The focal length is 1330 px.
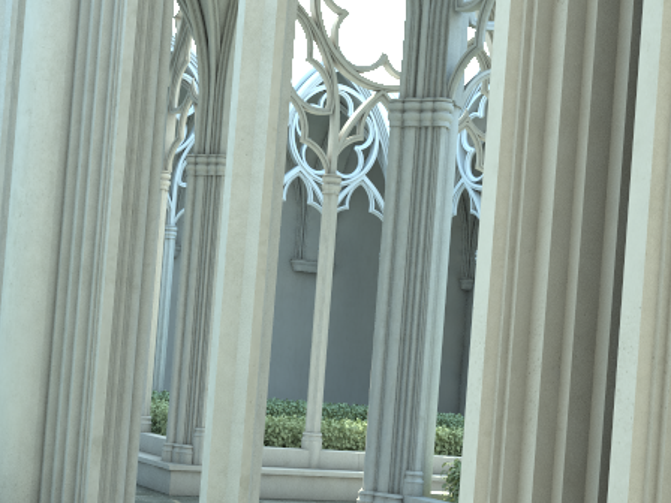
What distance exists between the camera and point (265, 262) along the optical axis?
424 cm

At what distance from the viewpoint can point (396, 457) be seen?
38.4 ft

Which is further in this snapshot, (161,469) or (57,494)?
(161,469)

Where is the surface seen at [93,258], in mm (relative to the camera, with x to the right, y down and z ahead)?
(-1011, 26, 5498)

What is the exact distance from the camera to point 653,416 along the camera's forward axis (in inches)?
86.0

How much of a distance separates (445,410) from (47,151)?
27904 millimetres

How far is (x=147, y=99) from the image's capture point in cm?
577

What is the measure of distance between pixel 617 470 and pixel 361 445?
15389 mm

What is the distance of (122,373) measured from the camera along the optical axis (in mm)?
5644

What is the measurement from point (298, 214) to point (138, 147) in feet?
83.1

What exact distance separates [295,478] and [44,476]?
35.7ft

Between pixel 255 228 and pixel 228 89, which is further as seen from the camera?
pixel 228 89

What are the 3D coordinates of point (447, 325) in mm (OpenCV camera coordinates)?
(2701, 1825, 32933)

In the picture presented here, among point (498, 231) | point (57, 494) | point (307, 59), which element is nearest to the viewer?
point (498, 231)

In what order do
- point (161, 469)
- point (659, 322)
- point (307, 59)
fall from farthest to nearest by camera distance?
point (307, 59) > point (161, 469) > point (659, 322)

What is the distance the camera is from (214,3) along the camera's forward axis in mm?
15886

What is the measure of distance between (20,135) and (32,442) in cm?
131

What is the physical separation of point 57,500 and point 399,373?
6.56m

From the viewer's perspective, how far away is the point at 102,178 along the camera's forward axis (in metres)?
5.50

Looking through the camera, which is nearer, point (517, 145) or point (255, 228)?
point (517, 145)

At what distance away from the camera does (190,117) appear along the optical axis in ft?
94.7

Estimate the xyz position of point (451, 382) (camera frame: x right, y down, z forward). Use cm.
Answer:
(282, 322, 3294)

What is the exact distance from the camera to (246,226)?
426cm
